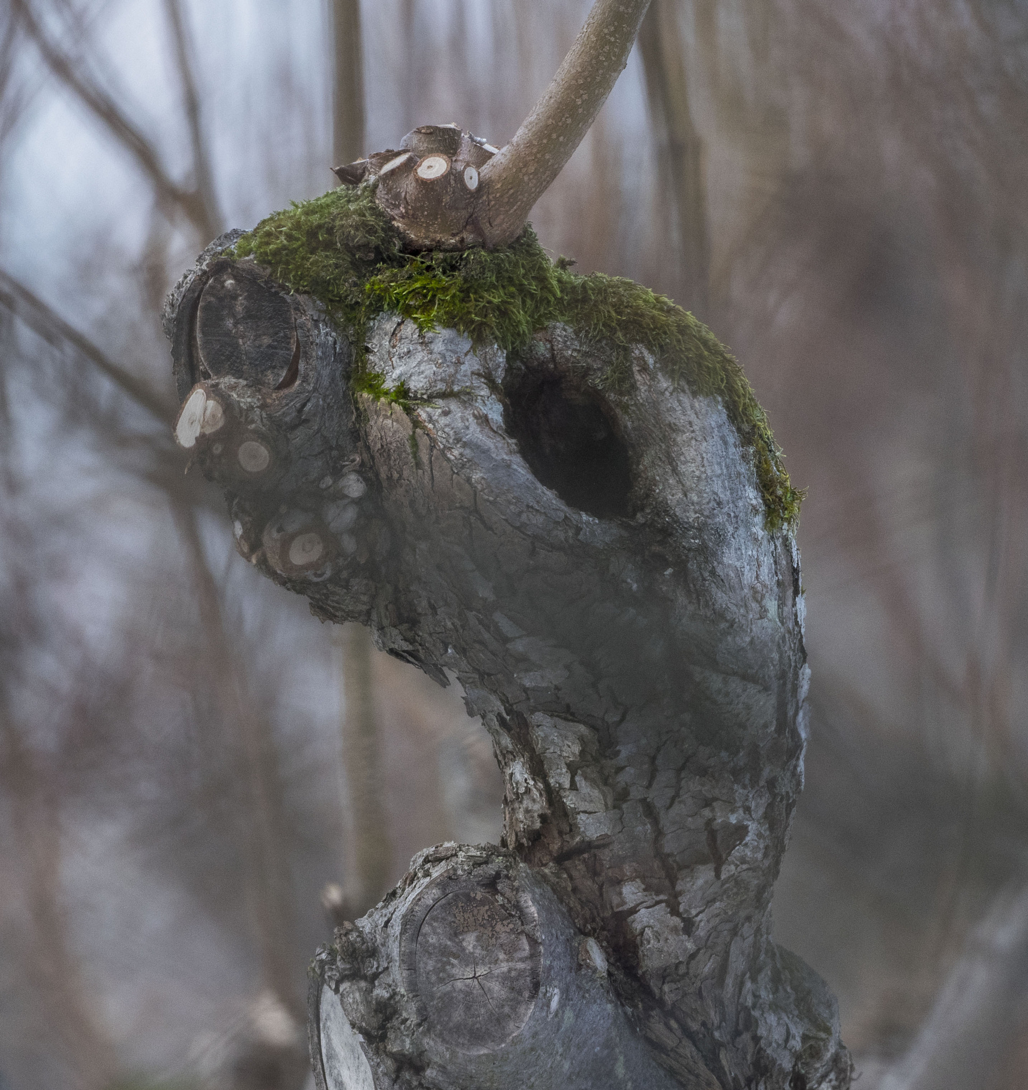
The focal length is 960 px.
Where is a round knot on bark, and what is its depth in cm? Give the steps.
Position in the image: (472, 961)
Edges: (461, 878), (481, 1051)
Apparent span = sqrt((481 - 461)^2 + (1051 - 878)^2) = 174 px
True span: about 6.1 cm
Depth = focal length * true span / apparent span = 960 * 6.1 / 174 = 33.7 cm
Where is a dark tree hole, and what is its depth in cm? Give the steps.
Position in the image: (570, 445)
Edges: (521, 379), (624, 513)
Apparent span = sqrt((624 - 521)^2 + (513 - 379)^2) = 169 px
True span: about 6.3 cm
Depth = focal length * true span / apparent span = 960 * 6.3 / 169 = 35.8 cm
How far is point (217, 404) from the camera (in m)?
0.32
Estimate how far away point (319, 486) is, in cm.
34.4
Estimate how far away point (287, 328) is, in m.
0.34
